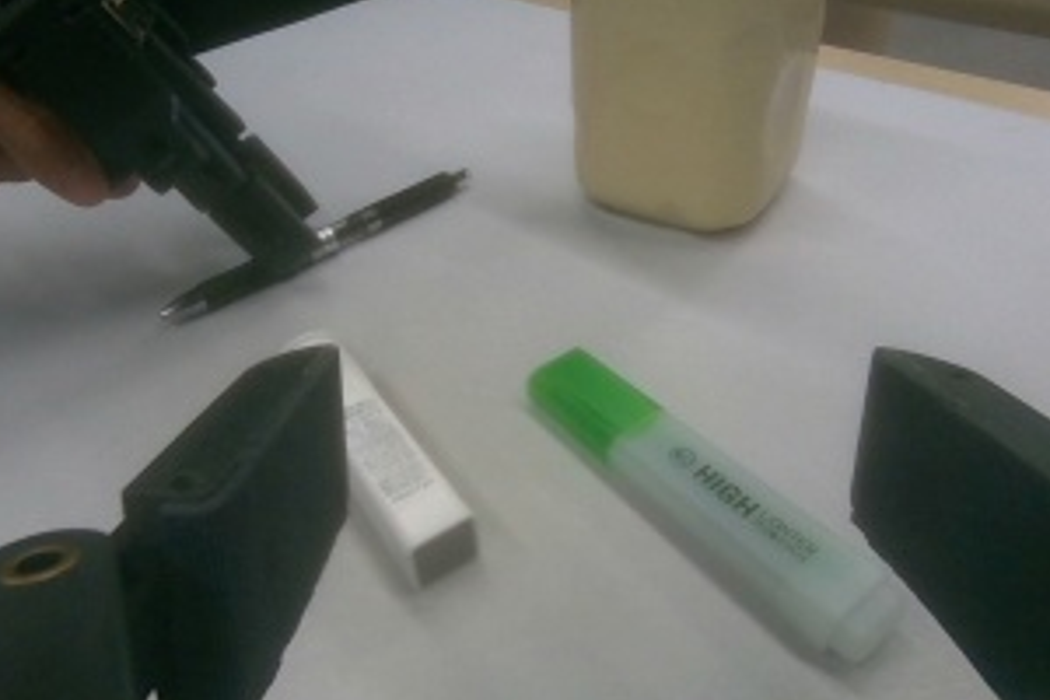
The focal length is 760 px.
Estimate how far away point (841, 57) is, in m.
0.52
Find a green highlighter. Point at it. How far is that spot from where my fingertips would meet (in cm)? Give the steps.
Where the fingertips would meet: at (591, 383), depth ≈ 11.2 cm
Green highlighter: at (708, 509), depth ≈ 19.8 cm
Ahead = object depth - fingertip depth = 19.8 - 11.2 = 8.6 cm
Right of the fingertips ≈ 3.7 cm
Down from the fingertips ≈ 3.8 cm
Straight-line distance = sqrt(ahead^2 + right^2 + down^2) = sqrt(8.6^2 + 3.7^2 + 3.8^2) = 10.1 cm
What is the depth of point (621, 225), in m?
0.33
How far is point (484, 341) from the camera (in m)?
0.27
